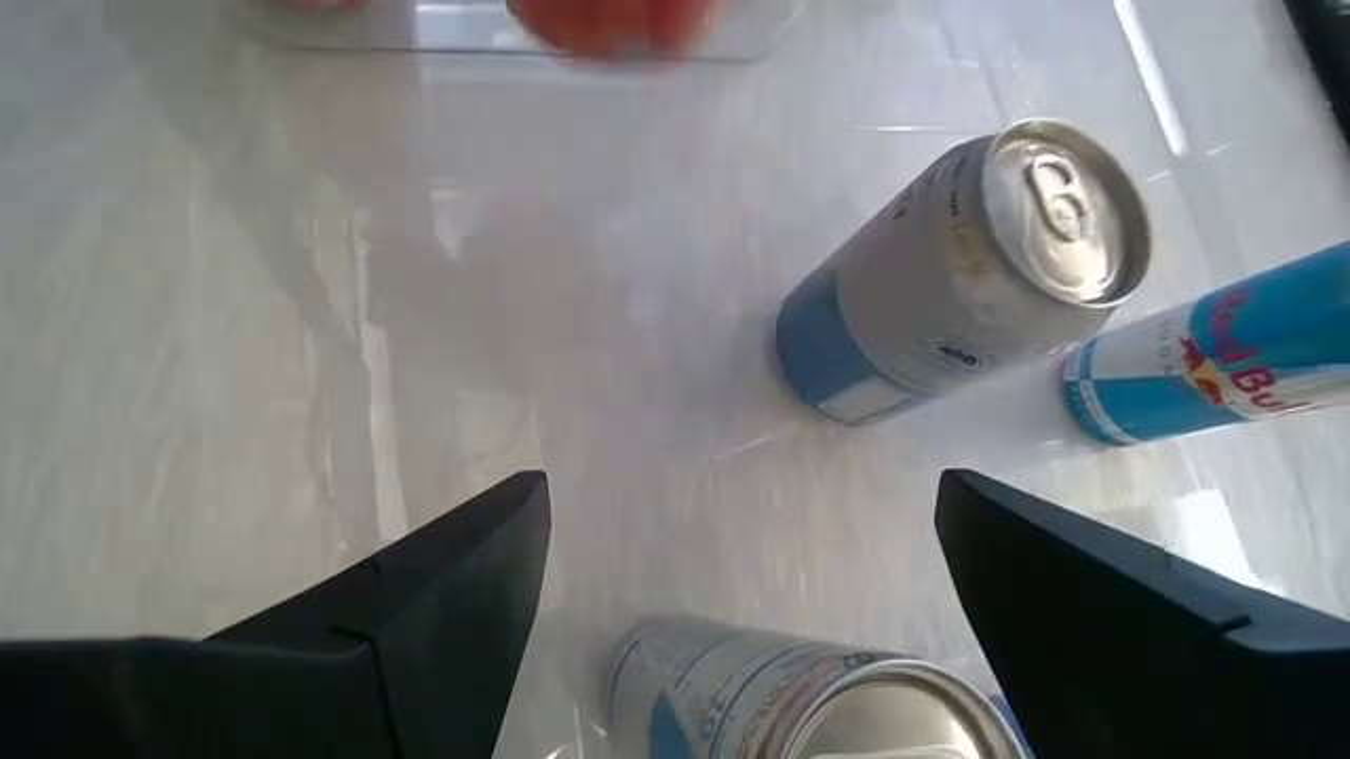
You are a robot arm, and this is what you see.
How far do you reckon the blue can located at column 1239, row 357 is from the silver can located at column 992, row 266?
=> 0.142 metres
The silver can located at column 992, row 266 — how long is it?
=> 0.125 metres
Quick check: the silver can located at column 992, row 266 wider than 0.09 metres? Return a boolean.
=> False
Estimate how far from the lens the blue can located at column 1239, row 357 is.
=> 0.241 metres
